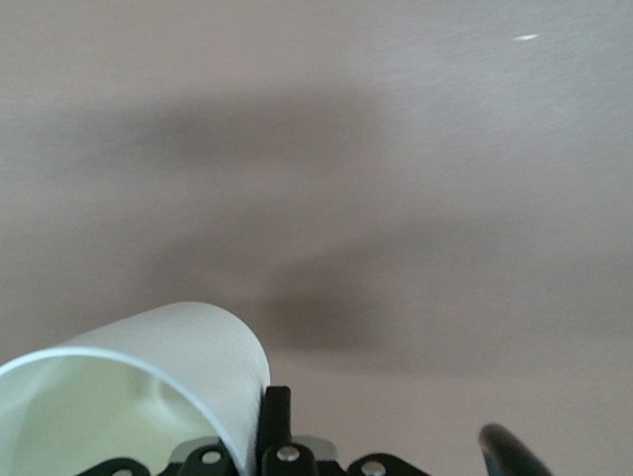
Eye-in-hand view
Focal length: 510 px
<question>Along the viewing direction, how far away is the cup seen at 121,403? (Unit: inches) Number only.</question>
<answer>7.2</answer>
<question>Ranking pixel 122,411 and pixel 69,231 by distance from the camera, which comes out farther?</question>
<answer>pixel 69,231</answer>
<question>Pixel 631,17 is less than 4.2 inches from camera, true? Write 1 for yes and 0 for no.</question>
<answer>0</answer>
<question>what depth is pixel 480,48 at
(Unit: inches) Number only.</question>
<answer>8.3</answer>
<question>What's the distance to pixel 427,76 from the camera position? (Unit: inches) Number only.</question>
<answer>8.5</answer>
